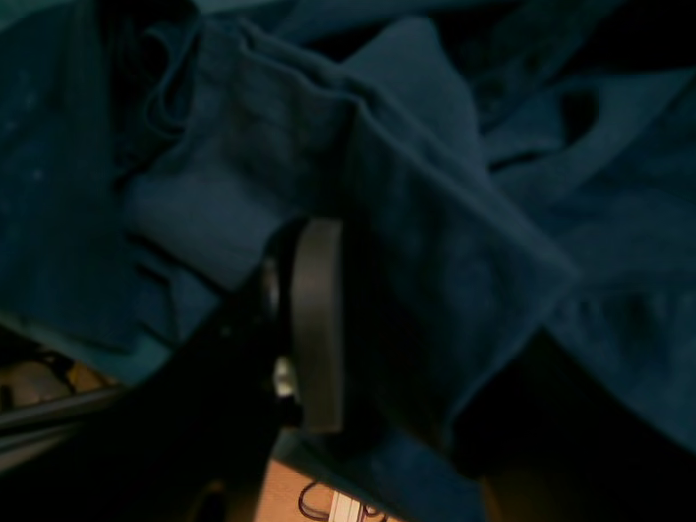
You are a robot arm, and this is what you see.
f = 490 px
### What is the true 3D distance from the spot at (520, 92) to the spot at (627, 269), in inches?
2.2

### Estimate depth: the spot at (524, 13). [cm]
13.3

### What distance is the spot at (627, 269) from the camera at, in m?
0.124

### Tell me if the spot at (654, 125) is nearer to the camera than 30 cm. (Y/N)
Y.

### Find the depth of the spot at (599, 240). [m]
0.130

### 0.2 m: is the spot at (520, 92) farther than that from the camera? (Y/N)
N.

